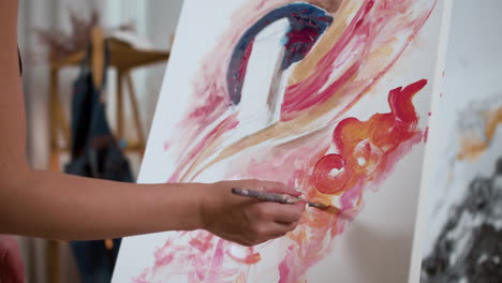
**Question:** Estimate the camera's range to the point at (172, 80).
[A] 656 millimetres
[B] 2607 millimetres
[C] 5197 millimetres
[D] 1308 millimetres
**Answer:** D

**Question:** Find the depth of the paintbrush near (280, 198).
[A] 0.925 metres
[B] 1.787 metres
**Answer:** A

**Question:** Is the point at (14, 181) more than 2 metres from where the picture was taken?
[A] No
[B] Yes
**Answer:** A

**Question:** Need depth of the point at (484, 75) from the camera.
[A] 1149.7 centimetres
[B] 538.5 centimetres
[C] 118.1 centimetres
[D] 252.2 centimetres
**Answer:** C

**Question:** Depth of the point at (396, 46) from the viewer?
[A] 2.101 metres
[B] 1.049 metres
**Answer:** B

